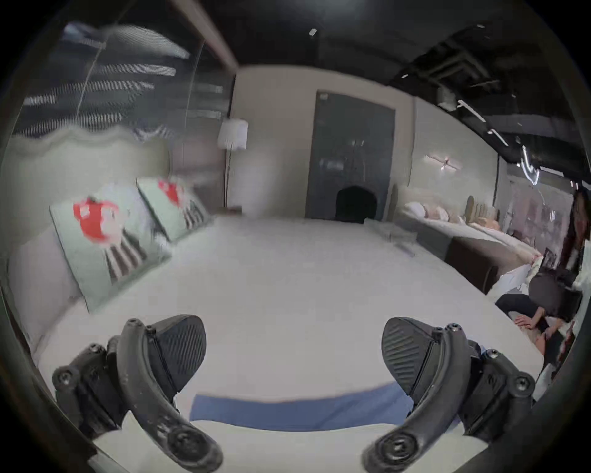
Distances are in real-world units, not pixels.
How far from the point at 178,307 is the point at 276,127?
9.140 ft

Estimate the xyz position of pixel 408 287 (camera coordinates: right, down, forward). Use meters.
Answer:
(0.421, 0.192, 0.551)

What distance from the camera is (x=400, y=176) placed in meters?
2.70

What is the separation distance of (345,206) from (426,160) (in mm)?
2294

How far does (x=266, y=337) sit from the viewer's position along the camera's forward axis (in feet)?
1.14

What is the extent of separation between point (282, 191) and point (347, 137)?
1.42 meters

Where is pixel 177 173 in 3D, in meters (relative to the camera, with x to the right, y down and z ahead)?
(-1.152, -0.612, 1.384)

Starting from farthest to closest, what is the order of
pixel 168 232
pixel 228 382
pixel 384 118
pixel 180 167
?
pixel 384 118 > pixel 180 167 > pixel 168 232 > pixel 228 382

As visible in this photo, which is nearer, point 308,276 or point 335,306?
point 335,306

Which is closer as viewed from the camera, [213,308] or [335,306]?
[213,308]

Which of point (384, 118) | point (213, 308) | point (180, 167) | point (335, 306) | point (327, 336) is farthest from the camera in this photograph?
point (384, 118)

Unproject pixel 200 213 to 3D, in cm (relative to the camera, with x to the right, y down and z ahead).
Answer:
(-58.6, -13.7, 96.4)

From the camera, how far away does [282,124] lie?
2397 millimetres

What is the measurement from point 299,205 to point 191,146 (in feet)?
6.04

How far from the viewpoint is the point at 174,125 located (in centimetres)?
115.1

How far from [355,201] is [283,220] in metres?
1.08

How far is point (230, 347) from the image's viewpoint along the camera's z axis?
307 millimetres

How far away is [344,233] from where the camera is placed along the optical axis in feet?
3.61

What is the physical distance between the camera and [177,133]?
1226mm

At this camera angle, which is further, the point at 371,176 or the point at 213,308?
the point at 371,176

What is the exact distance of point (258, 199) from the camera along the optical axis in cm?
279.0

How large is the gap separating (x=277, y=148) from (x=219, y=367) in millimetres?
2804

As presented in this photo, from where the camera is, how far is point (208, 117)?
5.624 ft
